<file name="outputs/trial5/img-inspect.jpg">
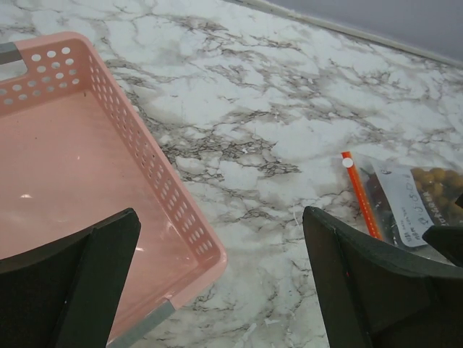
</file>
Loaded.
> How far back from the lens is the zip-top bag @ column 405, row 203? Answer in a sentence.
The depth is 0.391 m.
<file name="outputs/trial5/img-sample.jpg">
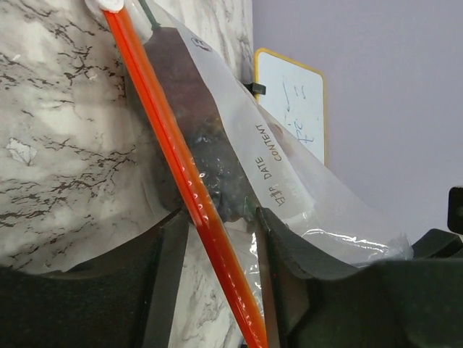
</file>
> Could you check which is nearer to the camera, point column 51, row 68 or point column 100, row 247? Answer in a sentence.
Pretty sure it's point column 51, row 68.
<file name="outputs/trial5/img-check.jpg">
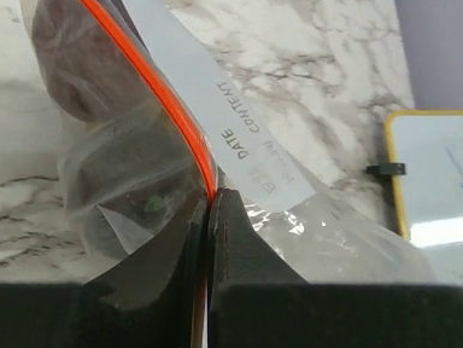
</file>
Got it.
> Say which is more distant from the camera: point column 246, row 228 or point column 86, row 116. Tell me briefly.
Point column 86, row 116, I'd say.
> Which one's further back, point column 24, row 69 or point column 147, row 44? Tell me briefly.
Point column 24, row 69.
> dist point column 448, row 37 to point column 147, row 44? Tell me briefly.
About 0.630 m, straight-line.
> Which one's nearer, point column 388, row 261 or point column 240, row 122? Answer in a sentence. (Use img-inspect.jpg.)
Point column 388, row 261 is closest.
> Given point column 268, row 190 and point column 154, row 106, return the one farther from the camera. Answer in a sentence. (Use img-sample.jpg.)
The farther one is point column 268, row 190.
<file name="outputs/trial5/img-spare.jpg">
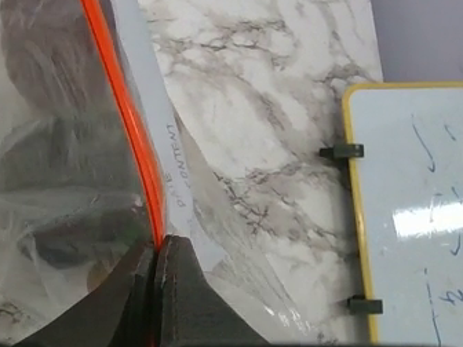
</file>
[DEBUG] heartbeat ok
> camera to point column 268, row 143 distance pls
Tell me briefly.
0.501 m.
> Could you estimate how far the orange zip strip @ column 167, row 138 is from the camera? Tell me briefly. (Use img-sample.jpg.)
Roughly 0.137 m from the viewpoint.
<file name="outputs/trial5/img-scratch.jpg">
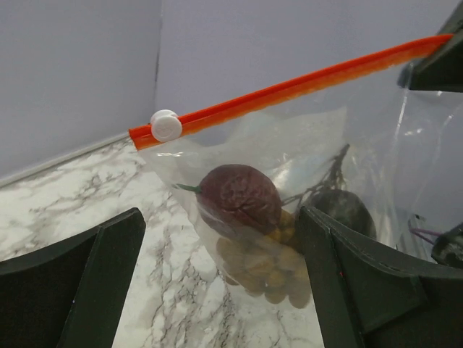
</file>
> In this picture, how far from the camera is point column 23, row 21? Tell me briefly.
0.462 m from the camera.
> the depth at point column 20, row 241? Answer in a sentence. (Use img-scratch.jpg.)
It's about 0.408 m away.
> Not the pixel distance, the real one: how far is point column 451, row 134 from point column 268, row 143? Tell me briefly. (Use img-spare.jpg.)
Straight line: 0.199 m.
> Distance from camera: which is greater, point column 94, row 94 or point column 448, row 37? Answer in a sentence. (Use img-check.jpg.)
Point column 448, row 37 is more distant.
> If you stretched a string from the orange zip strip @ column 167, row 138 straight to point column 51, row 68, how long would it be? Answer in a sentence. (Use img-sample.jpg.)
I get 0.056 m.
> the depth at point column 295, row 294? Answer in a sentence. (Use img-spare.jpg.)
I'd say 0.485 m.
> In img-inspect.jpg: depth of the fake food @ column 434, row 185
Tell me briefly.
Depth: 0.421 m.
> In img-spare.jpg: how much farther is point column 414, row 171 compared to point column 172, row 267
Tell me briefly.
0.434 m farther.
